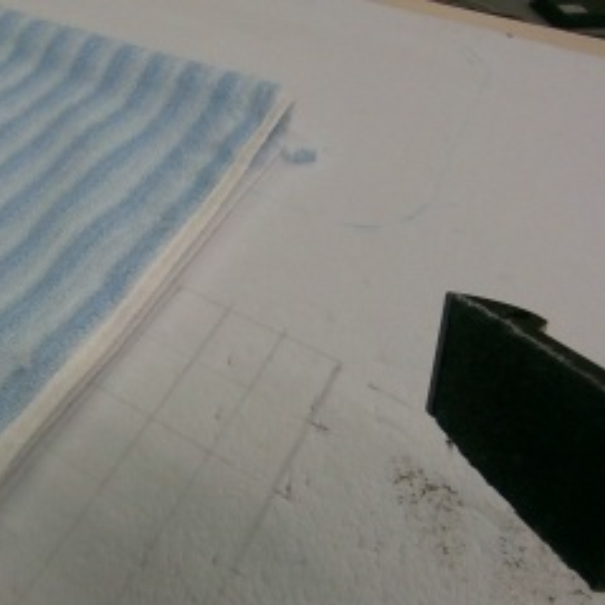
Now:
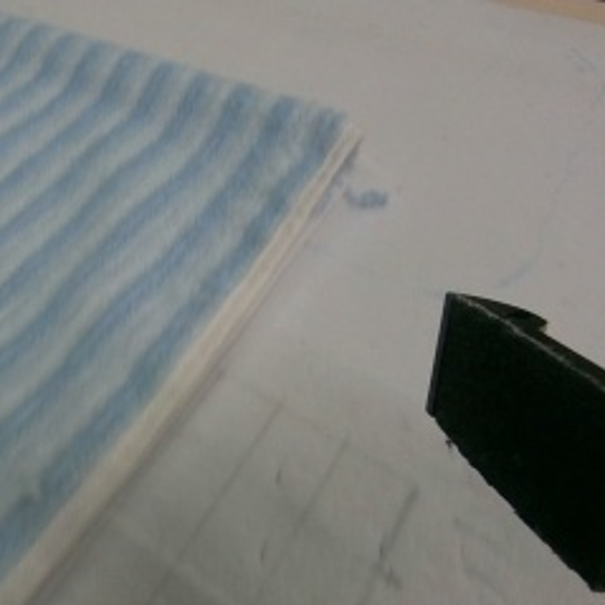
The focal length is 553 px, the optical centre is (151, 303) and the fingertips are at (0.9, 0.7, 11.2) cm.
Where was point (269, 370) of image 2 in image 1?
[220, 281]
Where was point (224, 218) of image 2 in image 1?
[179, 167]
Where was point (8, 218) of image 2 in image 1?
out of view
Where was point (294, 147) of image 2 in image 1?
[238, 112]
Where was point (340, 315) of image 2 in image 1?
[278, 241]
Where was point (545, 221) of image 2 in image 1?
[442, 173]
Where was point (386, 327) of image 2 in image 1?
[315, 250]
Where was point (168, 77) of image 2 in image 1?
[129, 57]
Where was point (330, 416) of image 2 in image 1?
[271, 314]
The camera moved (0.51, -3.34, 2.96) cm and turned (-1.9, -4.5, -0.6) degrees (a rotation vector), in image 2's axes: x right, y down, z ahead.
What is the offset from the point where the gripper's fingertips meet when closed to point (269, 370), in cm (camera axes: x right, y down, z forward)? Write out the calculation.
Same point in image 1: (220, 281)
Lens distortion: small
Without the rotation = (220, 281) rotated by (1.9, 4.5, 0.6) degrees = (265, 263)
Shift in y = 263 − 370 = -107 px
Pixels from centre = 263 − 303 = -40 px
Depth = (focal length × move down − pixels from centre × move ahead) ÷ shift = (553 × (-3.34) − (-40) × 2.96) ÷ (-107) = (-1847.02 − (-118.4)) ÷ (-107) = -1728.62 ÷ (-107) = 16.2 cm
Right of the camera = (x − centre x) × depth ÷ focal length = (269 − 151) × 16.2 ÷ 553 = 3.5 cm
Down from the camera = (y − centre y) × depth ÷ focal length = (370 − 303) × 16.2 ÷ 553 = 2.0 cm
From the fingertips = (right, down, depth) − fingertips = (3.5, 2.0, 16.2) − (0.9, 0.7, 11.2) = (2.6, 1.3, 5.0) cm
Between the fingers? no
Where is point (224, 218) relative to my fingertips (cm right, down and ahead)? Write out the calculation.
Same point in image 1: (179, 167)
Lens distortion: small
Without the rotation = (179, 167) rotated by (1.9, 4.5, 0.6) degrees = (225, 147)
Shift in y = 147 − 218 = -71 px
Pixels from centre = 147 − 303 = -156 px
Depth = (focal length × move down − pixels from centre × move ahead) ÷ shift = (553 × (-3.34) − (-156) × 2.96) ÷ (-71) = (-1847.02 − (-461.76)) ÷ (-71) = -1385.26 ÷ (-71) = 19.5 cm
Right of the camera = (x − centre x) × depth ÷ focal length = (224 − 151) × 19.5 ÷ 553 = 2.6 cm
Down from the camera = (y − centre y) × depth ÷ focal length = (218 − 303) × 19.5 ÷ 553 = -3.0 cm
From the fingertips = (right, down, depth) − fingertips = (2.6, -3.0, 19.5) − (0.9, 0.7, 11.2) = (1.7, -3.7, 8.3) cm
Between the fingers? no
